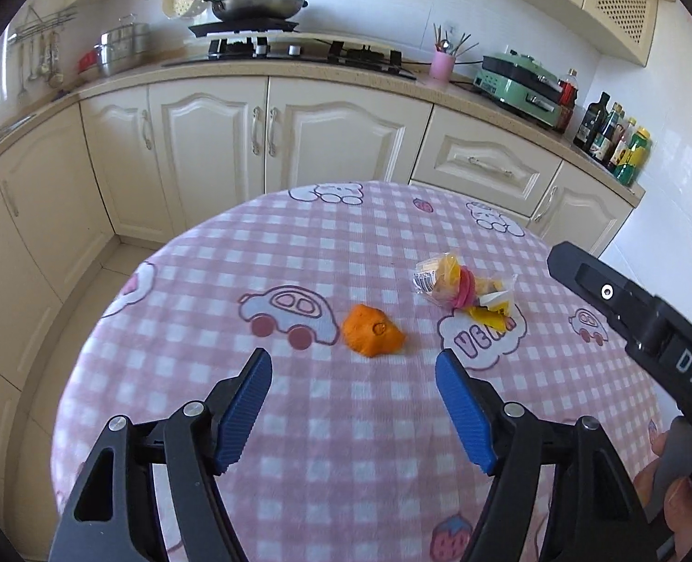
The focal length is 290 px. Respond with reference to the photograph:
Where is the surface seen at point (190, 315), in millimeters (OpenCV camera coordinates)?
(-104, 23, 171)

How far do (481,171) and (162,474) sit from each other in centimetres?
82.3

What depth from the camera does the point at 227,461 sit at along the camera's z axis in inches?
2.55

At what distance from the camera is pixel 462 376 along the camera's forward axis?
92mm

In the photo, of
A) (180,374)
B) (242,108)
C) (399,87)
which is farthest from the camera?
(242,108)

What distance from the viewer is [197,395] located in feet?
0.453

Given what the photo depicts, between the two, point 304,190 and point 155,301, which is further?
point 304,190

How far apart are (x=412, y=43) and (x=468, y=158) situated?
2.124 ft

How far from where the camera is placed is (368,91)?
55.9cm

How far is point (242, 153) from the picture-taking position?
0.715 meters

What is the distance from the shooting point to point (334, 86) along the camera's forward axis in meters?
0.557

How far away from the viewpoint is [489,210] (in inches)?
12.83

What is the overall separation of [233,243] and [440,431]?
0.203 metres

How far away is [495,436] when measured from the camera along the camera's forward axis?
65mm

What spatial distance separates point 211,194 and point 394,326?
0.856m

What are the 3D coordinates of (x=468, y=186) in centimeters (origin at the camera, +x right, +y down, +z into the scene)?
(33.3, -25.9, 70.3)

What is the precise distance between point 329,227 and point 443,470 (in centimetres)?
20.7

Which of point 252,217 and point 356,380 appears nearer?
point 356,380

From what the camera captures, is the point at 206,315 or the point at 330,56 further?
the point at 330,56

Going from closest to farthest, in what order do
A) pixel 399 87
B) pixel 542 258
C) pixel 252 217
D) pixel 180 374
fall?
pixel 180 374
pixel 252 217
pixel 542 258
pixel 399 87

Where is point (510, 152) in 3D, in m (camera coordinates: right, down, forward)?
(0.428, -0.335, 0.604)

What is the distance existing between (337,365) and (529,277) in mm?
218

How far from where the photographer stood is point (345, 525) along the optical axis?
0.345 ft
